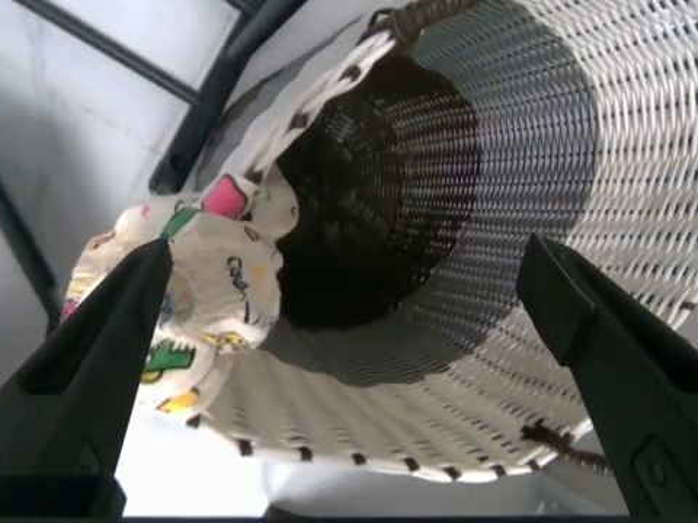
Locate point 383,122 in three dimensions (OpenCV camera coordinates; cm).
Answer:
(5.1, -21.0, 72.1)

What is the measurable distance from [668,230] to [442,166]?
0.312 m

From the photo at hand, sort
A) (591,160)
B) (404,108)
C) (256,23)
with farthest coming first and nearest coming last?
(404,108) → (591,160) → (256,23)

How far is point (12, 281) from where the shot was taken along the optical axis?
13.41 inches

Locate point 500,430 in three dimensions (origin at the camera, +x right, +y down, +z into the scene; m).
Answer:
(0.109, 0.123, 0.351)

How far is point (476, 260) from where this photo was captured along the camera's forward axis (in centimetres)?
58.3

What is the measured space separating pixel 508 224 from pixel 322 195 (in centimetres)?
26.4

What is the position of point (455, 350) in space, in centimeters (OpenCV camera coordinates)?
(10.4, 8.8, 47.4)

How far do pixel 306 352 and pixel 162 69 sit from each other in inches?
16.23

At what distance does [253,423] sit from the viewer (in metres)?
0.261

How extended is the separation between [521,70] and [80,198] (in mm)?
539

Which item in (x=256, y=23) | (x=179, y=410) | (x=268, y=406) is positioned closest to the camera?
(x=179, y=410)

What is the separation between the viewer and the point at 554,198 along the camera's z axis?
0.555 metres

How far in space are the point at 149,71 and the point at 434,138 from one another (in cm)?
39.5

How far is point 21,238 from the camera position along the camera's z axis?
0.352m

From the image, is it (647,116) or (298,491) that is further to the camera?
(298,491)

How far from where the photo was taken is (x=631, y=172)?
49.9cm

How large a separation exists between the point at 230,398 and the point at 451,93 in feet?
1.620

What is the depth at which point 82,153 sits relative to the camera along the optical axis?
0.560 metres

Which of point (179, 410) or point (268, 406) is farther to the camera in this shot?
point (268, 406)

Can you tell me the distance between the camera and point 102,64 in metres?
0.555

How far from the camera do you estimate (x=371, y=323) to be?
1.921ft

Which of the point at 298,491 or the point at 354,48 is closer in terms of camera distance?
the point at 354,48
